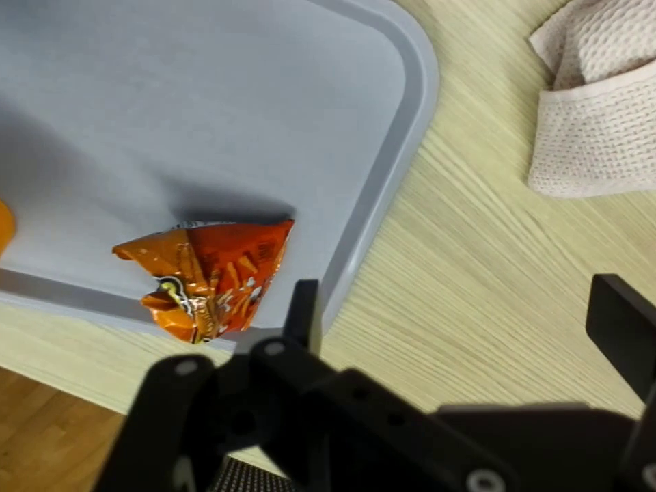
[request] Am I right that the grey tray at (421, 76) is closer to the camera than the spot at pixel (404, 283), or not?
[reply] Yep
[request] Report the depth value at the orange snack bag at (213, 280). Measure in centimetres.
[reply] 33.8 cm
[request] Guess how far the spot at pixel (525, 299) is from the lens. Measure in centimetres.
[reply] 43.3 cm
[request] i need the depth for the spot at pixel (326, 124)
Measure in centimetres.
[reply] 33.7 cm
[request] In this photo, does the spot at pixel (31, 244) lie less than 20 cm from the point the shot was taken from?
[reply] Nope
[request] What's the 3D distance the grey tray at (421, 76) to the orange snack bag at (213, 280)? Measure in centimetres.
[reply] 18.8 cm
